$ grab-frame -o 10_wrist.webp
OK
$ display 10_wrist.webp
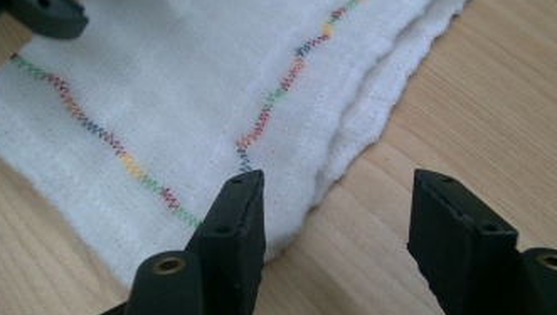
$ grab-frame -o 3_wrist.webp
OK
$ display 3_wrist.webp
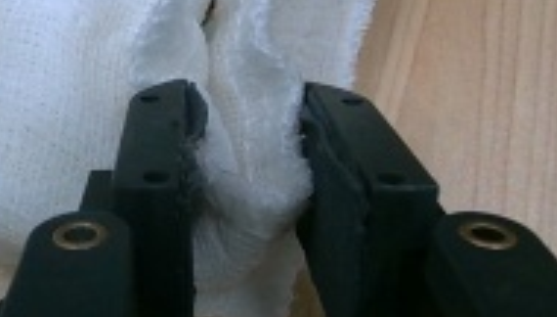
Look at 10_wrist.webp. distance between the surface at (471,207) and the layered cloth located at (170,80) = 13 cm.
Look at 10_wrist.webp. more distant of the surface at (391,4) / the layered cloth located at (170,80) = The surface at (391,4).
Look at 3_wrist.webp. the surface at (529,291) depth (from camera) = 7 cm.
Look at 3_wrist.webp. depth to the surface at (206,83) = 10 cm.
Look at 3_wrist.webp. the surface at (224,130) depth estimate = 10 cm.
